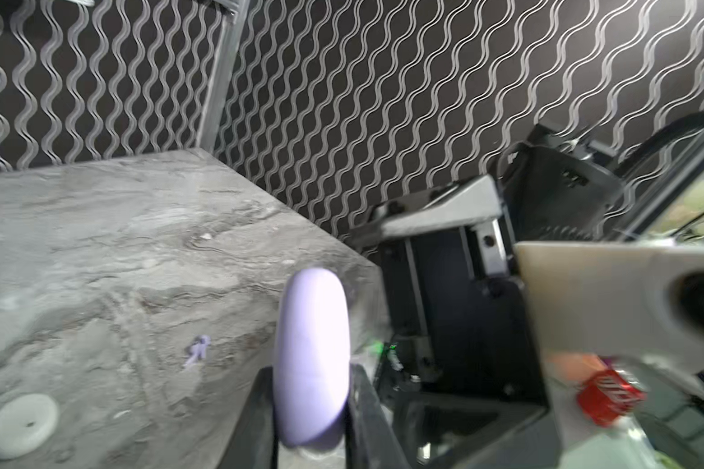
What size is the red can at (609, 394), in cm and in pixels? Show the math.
Actual span ~ 11.6 cm
Opposite edges: (587, 415), (632, 374)
Span in the image = sqrt((632 - 587)**2 + (415 - 374)**2) = 61 px
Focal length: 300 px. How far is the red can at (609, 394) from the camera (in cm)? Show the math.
Distance from the camera = focal length * actual span / span in the image = 300 * 11.6 / 61 = 57.0 cm
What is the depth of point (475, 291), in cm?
15.1
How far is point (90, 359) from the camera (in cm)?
35.6
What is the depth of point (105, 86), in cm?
65.5
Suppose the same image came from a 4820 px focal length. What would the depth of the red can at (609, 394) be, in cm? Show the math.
Distance from the camera = focal length * actual span / span in the image = 4820 * 11.6 / 61 = 916.6 cm
